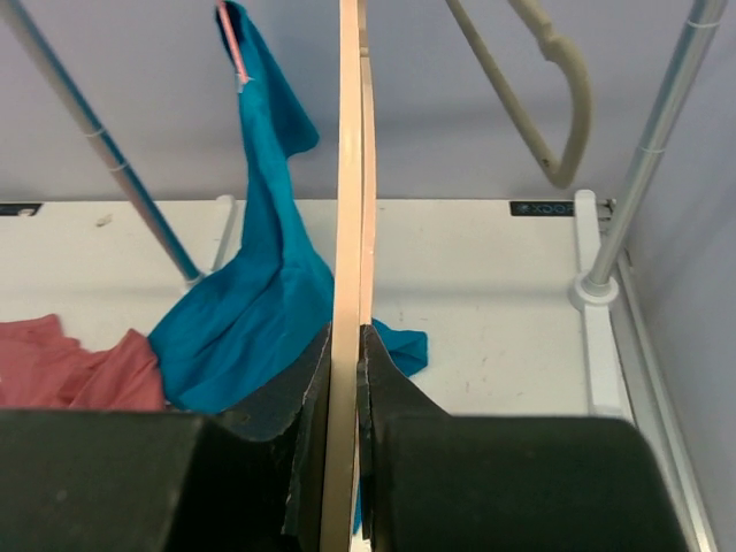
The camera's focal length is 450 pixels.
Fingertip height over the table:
42 centimeters
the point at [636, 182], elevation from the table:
22 centimeters
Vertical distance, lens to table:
55 centimeters
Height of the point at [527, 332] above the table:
0 centimeters
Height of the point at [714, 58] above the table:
25 centimeters
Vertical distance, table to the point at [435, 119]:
15 centimeters
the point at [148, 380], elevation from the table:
5 centimeters
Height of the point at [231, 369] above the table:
2 centimeters
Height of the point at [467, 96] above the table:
18 centimeters
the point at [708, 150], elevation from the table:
19 centimeters
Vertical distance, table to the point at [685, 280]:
7 centimeters
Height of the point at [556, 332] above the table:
0 centimeters
